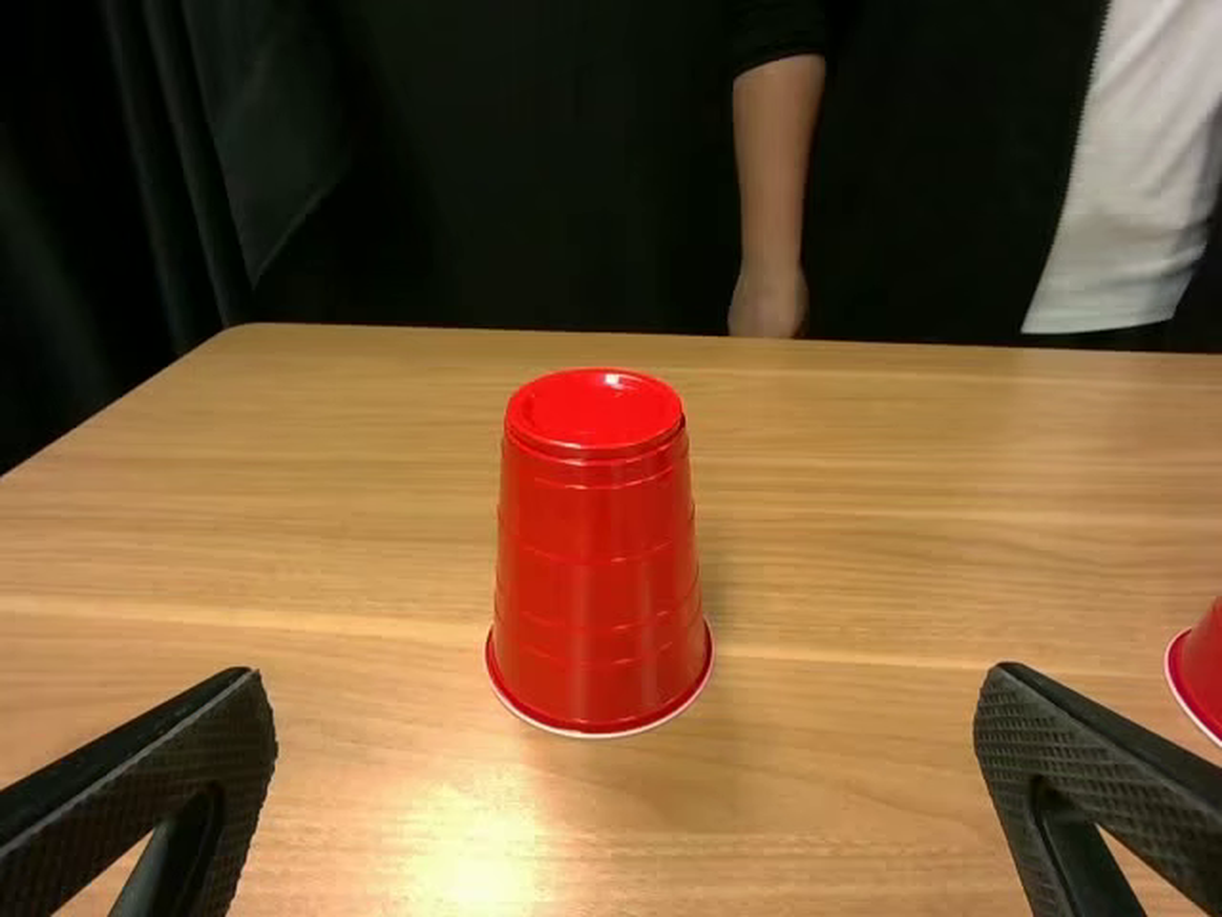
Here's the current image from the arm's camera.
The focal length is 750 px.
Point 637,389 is 4.4 inches above the table.
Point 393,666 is 0.0 inches above the table.
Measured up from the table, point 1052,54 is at 8.1 inches.
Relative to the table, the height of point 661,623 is 1.6 inches.
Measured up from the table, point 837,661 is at 0.0 inches.
